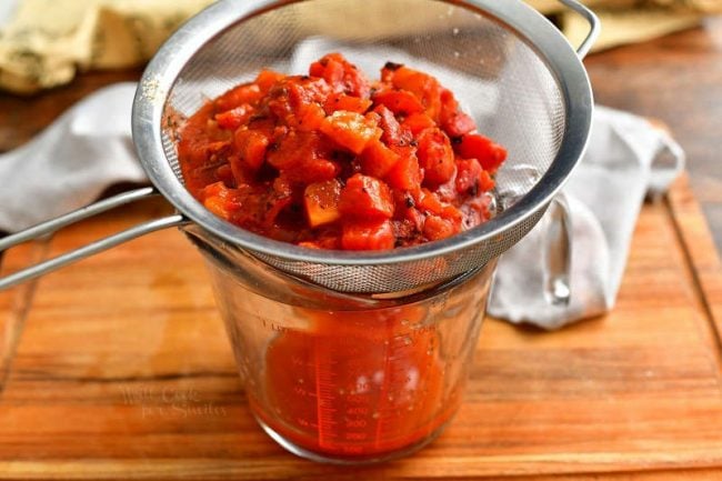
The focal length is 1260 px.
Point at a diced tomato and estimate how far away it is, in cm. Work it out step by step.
Position in the image: (339, 157)
Edges: (179, 147), (495, 167)
Size in the image = sqrt((495 - 179)^2 + (167 - 147)^2) = 317 px
True size ≈ 13.8 cm
Distance = focal length * true size / size in the image = 1260 * 13.8 / 317 = 54.9 cm
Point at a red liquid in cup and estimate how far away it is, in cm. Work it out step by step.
Position in the image: (357, 386)
Edges: (252, 399), (459, 388)
Size in the image = sqrt((459 - 252)^2 + (399 - 388)^2) = 207 px
True size ≈ 9.7 cm
Distance = focal length * true size / size in the image = 1260 * 9.7 / 207 = 59.0 cm
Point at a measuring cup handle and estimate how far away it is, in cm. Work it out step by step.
Position in the image: (558, 252)
Edges: (557, 304), (559, 193)
Size in the image = sqrt((559 - 557)^2 + (304 - 193)^2) = 111 px
True size ≈ 5.8 cm
Distance = focal length * true size / size in the image = 1260 * 5.8 / 111 = 65.8 cm
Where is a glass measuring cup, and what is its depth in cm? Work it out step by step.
Position in the image: (347, 356)
Edges: (227, 327), (464, 384)
Size in the image = sqrt((464 - 227)^2 + (384 - 327)^2) = 244 px
True size ≈ 11.4 cm
Distance = focal length * true size / size in the image = 1260 * 11.4 / 244 = 58.9 cm
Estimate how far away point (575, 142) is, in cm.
53.8
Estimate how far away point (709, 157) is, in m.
0.793
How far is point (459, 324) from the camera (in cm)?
59.0
